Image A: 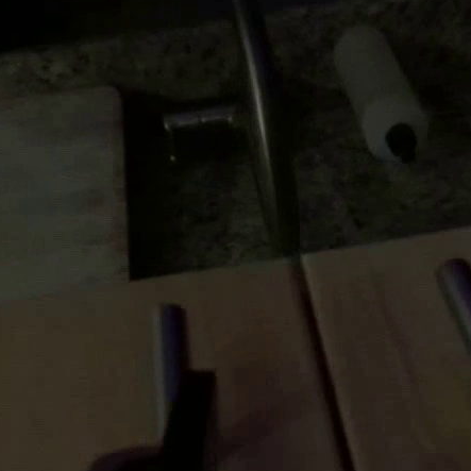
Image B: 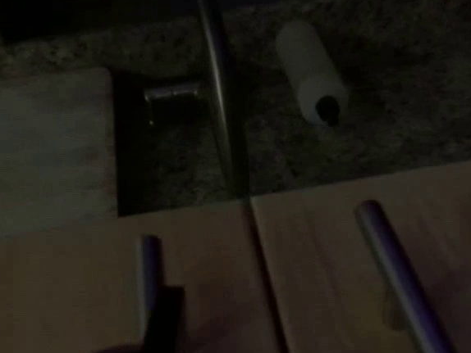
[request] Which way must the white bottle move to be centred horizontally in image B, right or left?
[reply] left
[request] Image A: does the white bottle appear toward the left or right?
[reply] right
